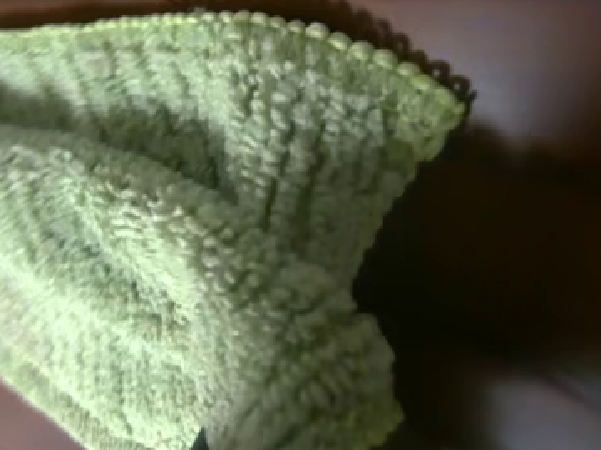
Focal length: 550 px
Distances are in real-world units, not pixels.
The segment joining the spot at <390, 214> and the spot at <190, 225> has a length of 3 centimeters.
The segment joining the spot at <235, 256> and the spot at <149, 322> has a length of 4 centimeters.
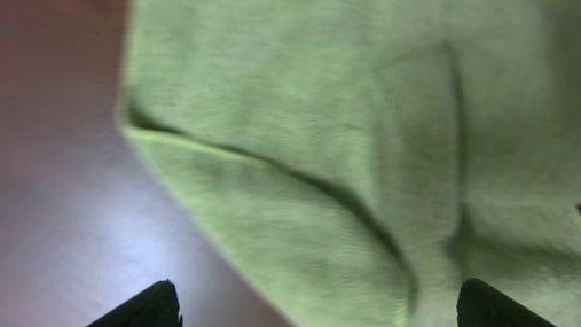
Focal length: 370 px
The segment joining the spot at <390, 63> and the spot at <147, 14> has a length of 14 centimeters.
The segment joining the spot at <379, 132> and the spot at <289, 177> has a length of 6 centimeters.
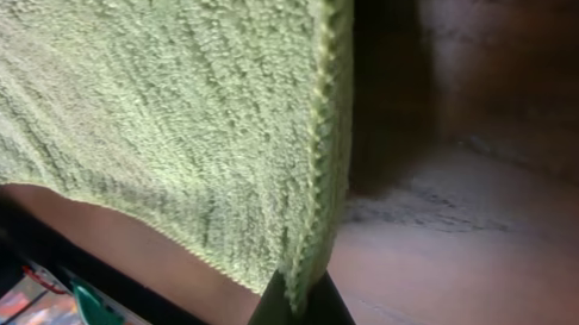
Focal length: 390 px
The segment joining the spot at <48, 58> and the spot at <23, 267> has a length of 37 centimeters.
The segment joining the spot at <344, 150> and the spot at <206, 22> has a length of 4 centimeters.
